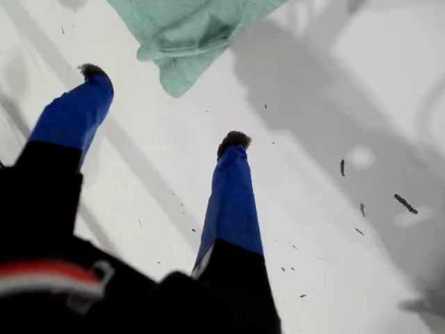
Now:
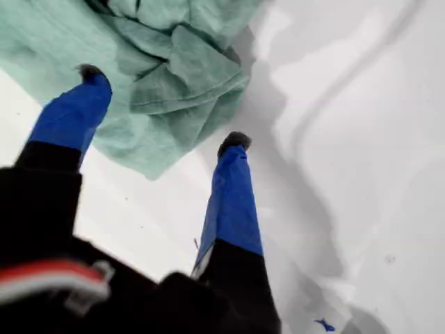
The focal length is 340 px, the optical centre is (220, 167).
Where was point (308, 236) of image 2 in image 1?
out of view
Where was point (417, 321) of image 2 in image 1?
out of view
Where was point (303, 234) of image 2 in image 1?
out of view
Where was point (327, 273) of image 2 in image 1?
out of view
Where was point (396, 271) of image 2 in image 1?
out of view
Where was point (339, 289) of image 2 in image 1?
out of view
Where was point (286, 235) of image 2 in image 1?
out of view
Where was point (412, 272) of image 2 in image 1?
out of view
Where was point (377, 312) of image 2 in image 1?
out of view
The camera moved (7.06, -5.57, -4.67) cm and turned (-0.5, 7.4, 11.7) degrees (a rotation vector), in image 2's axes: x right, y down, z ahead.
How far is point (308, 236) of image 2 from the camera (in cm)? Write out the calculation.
In image 1: out of view, so can't triangulate
Depth by eye ~ 20.4 cm
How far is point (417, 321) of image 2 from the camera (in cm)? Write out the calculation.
In image 1: out of view, so can't triangulate
Depth by eye ~ 20.3 cm
